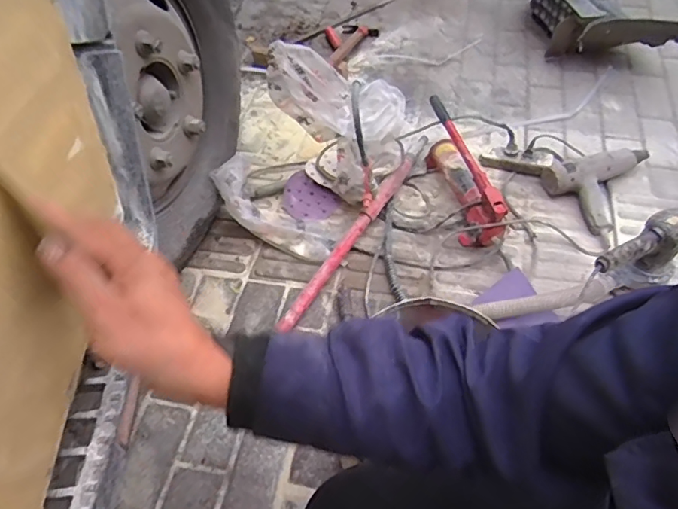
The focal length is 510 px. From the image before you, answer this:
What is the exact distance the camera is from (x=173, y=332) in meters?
0.375

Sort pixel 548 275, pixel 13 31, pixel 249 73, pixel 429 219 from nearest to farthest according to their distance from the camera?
pixel 13 31 → pixel 548 275 → pixel 429 219 → pixel 249 73

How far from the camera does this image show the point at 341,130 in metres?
1.066

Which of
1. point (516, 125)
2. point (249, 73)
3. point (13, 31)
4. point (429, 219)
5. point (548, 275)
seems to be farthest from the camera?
point (249, 73)

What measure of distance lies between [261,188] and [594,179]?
0.787 meters

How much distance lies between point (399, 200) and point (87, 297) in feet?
3.094

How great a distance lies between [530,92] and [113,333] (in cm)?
135.4

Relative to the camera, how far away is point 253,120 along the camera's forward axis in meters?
1.469

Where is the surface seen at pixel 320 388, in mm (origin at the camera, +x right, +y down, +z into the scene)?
(-13, 101, 382)

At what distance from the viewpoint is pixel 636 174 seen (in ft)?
3.861

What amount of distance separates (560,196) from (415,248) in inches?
14.64

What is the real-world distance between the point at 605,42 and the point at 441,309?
3.692 feet

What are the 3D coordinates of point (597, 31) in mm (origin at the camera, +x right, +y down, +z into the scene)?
(718, -620, 1374)

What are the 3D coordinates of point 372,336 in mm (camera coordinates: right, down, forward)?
(26, 65, 401)

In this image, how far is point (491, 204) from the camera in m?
1.053

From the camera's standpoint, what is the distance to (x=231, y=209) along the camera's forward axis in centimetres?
113.2

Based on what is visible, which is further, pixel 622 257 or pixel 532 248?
pixel 532 248

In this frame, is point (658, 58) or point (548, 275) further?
point (658, 58)

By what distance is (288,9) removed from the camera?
5.841 ft

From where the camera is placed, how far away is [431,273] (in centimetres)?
108.6

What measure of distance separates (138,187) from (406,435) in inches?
16.95

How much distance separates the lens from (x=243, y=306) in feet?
3.621
